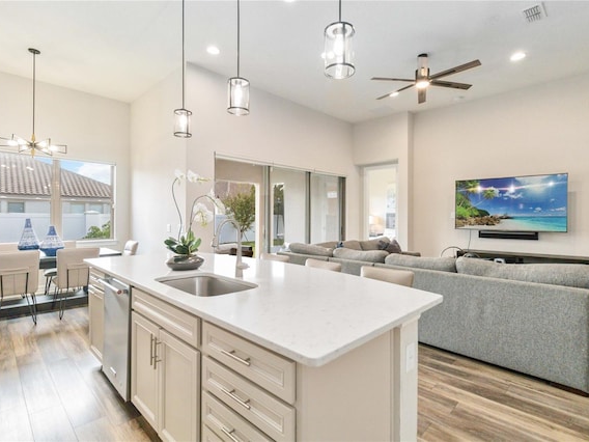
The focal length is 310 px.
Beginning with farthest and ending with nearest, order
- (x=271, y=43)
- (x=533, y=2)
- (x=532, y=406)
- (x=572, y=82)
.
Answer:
(x=572, y=82) > (x=271, y=43) > (x=533, y=2) > (x=532, y=406)

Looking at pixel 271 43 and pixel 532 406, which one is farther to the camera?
pixel 271 43

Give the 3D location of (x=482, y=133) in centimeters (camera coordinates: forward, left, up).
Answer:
(567, -353, 164)

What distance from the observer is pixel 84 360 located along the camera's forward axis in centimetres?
280

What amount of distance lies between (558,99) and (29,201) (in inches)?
345

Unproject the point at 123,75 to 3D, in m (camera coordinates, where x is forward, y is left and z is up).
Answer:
(4.83, 2.66, 2.27)

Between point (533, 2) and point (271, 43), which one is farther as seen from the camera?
point (271, 43)

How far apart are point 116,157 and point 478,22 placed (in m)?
6.05

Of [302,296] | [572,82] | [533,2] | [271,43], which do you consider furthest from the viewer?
[572,82]

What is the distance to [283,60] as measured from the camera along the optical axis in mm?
4356

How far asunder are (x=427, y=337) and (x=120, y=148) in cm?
601

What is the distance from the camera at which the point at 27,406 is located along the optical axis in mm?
2150

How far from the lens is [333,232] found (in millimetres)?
7036

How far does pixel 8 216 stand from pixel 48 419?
4.32 meters

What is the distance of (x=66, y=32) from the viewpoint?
3.71 metres

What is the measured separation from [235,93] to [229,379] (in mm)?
2026

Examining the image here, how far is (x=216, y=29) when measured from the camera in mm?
3627

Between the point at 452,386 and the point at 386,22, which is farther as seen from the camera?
the point at 386,22

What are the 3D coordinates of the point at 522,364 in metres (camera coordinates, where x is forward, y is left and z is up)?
(2.40, -1.81, -1.14)

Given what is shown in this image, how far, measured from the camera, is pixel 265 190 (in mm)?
5678

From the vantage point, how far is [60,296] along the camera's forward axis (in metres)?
4.23

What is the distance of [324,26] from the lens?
11.7ft

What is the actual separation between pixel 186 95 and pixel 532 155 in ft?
18.7
